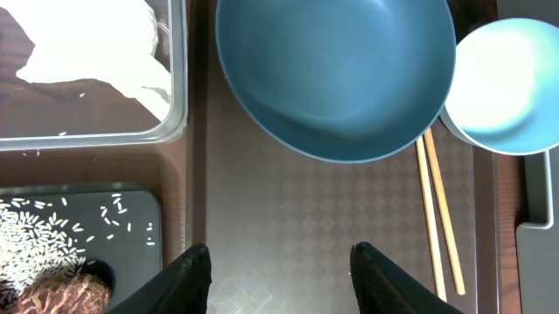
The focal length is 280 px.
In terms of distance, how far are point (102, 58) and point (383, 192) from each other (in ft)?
0.876

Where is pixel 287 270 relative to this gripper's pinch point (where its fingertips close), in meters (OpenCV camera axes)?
(0.006, 0.068, 0.158)

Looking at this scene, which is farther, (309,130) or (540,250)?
(540,250)

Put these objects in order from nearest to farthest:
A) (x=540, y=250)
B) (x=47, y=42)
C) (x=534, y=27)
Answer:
(x=47, y=42), (x=534, y=27), (x=540, y=250)

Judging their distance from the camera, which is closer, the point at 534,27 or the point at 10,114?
the point at 10,114

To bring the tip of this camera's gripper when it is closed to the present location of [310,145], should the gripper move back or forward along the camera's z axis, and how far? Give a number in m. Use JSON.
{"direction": "forward", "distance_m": 0.147}

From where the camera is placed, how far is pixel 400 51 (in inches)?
10.86

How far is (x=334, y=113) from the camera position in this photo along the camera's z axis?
269 mm

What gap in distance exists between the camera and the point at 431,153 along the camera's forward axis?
0.286 meters

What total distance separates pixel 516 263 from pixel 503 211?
0.059 m

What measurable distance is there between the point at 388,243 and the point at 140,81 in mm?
261

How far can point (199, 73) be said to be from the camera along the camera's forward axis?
0.810ft

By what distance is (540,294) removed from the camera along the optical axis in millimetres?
285

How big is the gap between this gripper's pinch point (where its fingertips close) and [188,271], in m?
0.032

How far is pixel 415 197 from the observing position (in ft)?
0.922

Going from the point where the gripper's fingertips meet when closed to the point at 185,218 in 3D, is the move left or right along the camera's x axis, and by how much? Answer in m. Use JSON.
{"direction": "left", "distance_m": 0.080}

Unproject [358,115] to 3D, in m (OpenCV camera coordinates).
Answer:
(0.074, -0.040, 0.273)

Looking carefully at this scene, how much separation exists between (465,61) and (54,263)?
1.341 ft

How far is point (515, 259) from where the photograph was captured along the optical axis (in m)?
0.304

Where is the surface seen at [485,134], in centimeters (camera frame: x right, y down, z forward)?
(20.6, -2.3, 28.5)

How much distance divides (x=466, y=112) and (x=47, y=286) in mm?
393

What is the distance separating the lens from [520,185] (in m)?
0.309

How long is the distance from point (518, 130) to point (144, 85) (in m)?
0.348

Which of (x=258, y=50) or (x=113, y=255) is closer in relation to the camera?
(x=113, y=255)

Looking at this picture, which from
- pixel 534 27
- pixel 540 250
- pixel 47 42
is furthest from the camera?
pixel 540 250

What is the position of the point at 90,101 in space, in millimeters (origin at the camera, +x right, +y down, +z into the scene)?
(-157, -46, 230)

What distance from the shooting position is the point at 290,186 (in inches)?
10.13
